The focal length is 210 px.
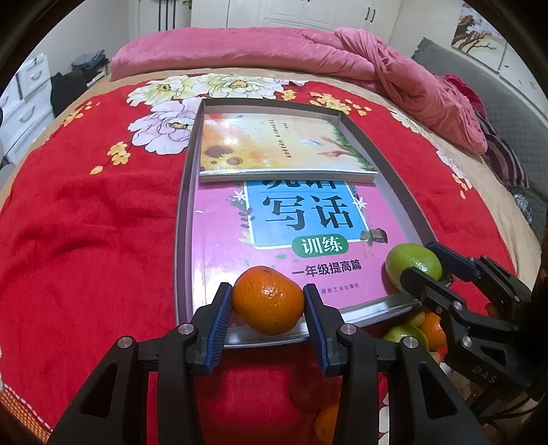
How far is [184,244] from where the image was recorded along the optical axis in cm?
13.7

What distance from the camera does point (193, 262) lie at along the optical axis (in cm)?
14.7

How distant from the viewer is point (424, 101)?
41.4 cm

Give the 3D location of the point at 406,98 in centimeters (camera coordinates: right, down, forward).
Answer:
(43.7, -43.5, 46.7)

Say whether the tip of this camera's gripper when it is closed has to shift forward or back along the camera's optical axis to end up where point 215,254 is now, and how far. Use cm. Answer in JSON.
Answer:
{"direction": "forward", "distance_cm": 2.3}

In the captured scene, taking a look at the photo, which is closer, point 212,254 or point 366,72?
point 212,254

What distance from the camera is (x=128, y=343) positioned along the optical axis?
0.203ft

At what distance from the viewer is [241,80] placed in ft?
1.159

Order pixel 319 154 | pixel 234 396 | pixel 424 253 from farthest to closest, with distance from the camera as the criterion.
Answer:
pixel 319 154
pixel 424 253
pixel 234 396

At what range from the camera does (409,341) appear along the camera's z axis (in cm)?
6.3

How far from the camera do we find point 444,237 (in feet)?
0.698

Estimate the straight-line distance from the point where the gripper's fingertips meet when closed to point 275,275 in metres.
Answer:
0.023

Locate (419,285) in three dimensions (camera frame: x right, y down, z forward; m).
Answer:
(0.106, 0.037, 0.120)

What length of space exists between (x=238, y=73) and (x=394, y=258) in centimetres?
56.7

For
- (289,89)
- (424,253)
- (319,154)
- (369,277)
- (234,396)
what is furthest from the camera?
(289,89)

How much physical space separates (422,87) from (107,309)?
2.620 ft

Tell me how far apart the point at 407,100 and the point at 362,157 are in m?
0.504

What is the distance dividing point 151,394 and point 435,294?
0.195 m

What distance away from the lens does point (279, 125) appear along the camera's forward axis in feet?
0.857

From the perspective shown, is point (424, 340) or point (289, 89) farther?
point (289, 89)

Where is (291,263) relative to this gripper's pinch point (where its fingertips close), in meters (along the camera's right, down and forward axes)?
(0.016, -0.013, 0.029)

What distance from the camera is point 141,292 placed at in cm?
12.9

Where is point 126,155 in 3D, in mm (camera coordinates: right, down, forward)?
(-165, -91, 191)

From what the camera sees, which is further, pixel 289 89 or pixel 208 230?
pixel 289 89

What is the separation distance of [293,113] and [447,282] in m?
0.299

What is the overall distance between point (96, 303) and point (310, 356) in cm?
16.3

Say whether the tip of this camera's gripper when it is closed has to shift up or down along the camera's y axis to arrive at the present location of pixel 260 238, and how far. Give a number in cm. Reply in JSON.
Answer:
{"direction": "up", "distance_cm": 3.2}
